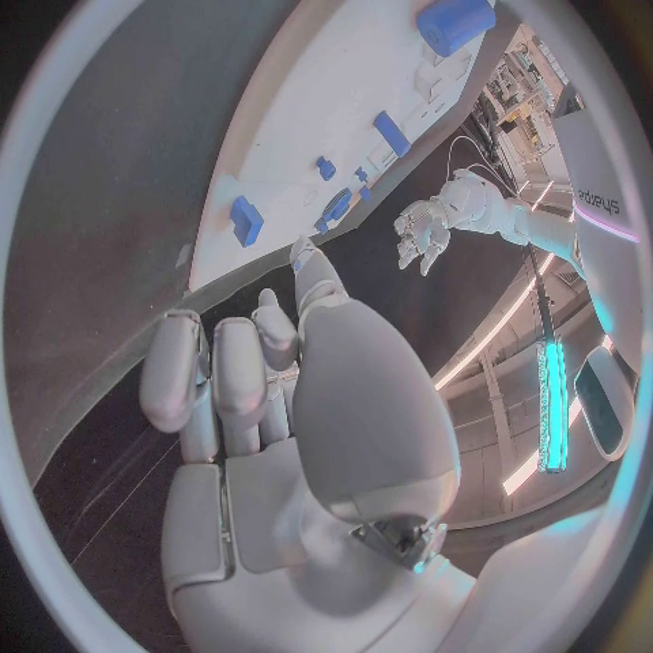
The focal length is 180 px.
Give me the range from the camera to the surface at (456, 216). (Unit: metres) 0.299 m
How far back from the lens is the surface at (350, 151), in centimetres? 16.8 cm
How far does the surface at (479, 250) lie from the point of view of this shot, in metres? 1.023 m
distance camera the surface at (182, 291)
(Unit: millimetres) 158 mm
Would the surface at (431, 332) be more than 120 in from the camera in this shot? No
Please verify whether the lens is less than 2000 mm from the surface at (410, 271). Yes
